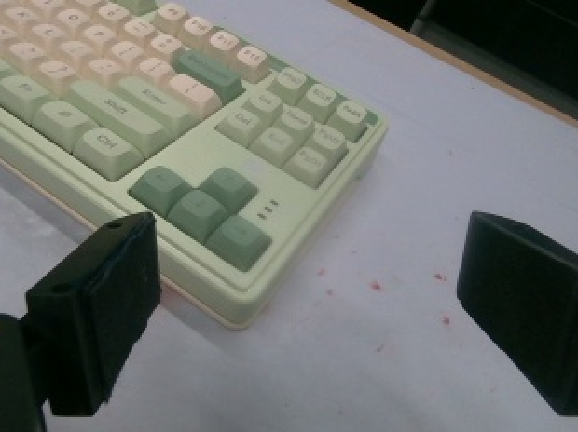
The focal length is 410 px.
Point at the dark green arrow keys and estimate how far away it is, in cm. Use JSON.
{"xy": [204, 211], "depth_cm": 15.4}
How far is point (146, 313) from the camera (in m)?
0.088
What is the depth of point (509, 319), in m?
0.081
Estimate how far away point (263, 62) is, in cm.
22.6
